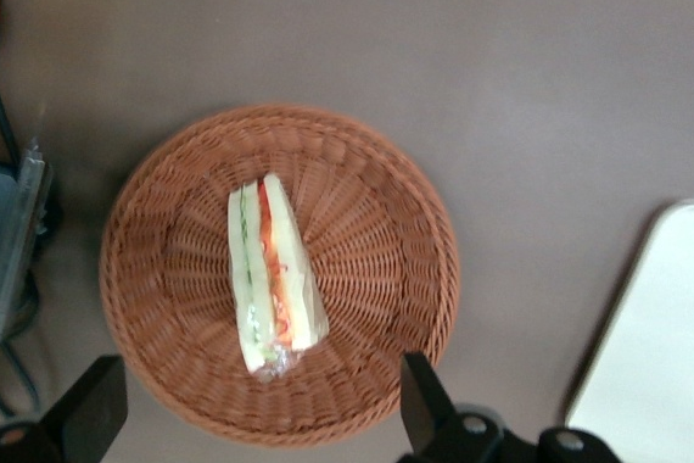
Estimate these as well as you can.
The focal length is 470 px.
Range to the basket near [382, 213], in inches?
The basket near [382, 213] sits about 16.5 in away.
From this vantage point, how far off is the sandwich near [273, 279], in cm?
It's 34.2 cm away.
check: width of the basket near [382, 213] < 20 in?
Yes.
